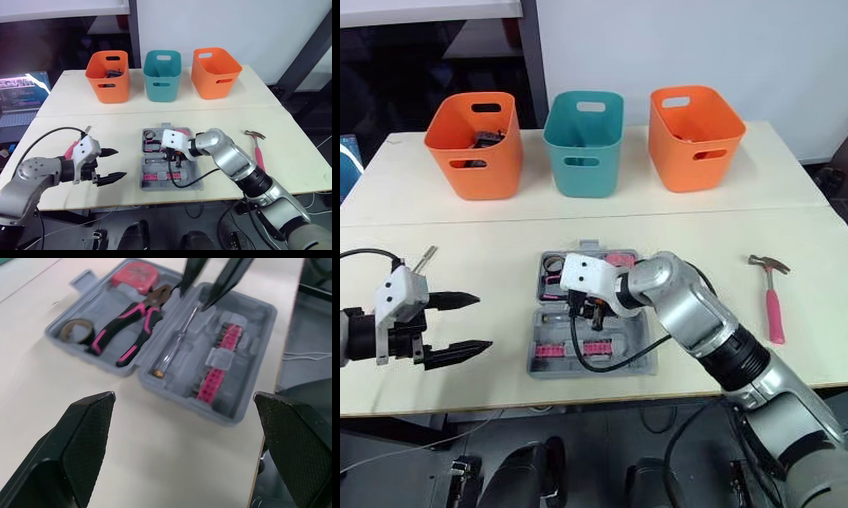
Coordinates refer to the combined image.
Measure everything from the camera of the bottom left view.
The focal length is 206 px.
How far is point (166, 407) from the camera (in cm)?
21.9
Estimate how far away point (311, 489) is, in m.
0.06
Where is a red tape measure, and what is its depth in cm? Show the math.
Position in the image: (136, 270)
Opposite edges: (118, 271), (157, 283)
Span in the image = sqrt((157 - 118)**2 + (283 - 271)**2) = 41 px
Actual span ~ 6.2 cm
Distance from the camera = focal length * actual span / span in the image = 206 * 6.2 / 41 = 31.2 cm
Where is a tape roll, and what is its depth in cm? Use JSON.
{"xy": [74, 330], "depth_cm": 25.8}
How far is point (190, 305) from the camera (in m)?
0.28
